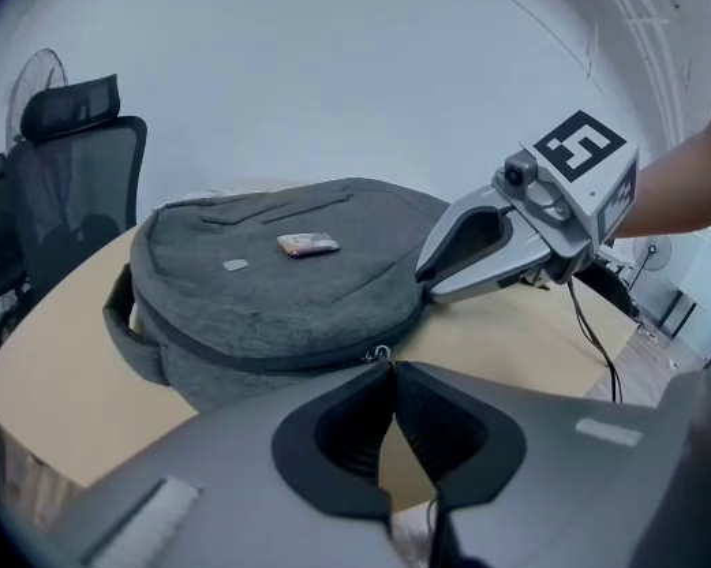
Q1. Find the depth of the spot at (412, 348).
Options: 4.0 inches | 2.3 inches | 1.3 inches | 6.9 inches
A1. 6.9 inches

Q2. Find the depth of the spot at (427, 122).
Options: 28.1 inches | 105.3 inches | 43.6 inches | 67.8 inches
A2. 28.1 inches

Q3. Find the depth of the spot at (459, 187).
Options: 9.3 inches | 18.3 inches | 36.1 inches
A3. 36.1 inches

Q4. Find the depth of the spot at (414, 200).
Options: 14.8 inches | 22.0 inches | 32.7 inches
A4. 14.8 inches

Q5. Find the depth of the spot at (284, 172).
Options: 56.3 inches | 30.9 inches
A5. 30.9 inches

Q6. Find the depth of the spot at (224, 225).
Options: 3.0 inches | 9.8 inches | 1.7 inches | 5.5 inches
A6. 9.8 inches

